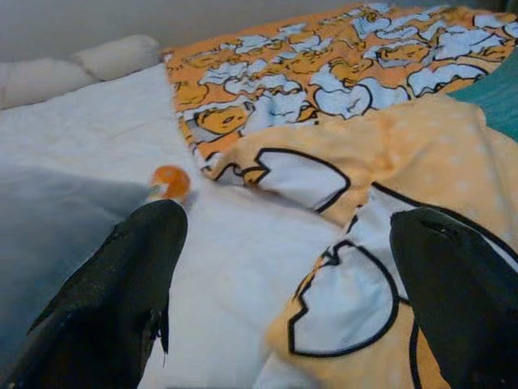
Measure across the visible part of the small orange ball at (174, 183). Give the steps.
True size: about 5.3 cm
Edge pixels: (150, 181), (190, 185)
Apparent size = sqrt((190 - 150)^2 + (185 - 181)^2) = 40 px
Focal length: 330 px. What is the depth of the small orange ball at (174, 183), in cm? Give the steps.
Distance from the camera = focal length * true size / apparent size = 330 * 5.3 / 40 = 43.7 cm
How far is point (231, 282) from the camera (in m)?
0.350
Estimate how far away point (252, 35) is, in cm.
115.9
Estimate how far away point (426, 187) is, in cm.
29.9
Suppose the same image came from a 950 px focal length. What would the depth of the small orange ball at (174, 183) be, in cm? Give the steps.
Distance from the camera = focal length * true size / apparent size = 950 * 5.3 / 40 = 125.9 cm
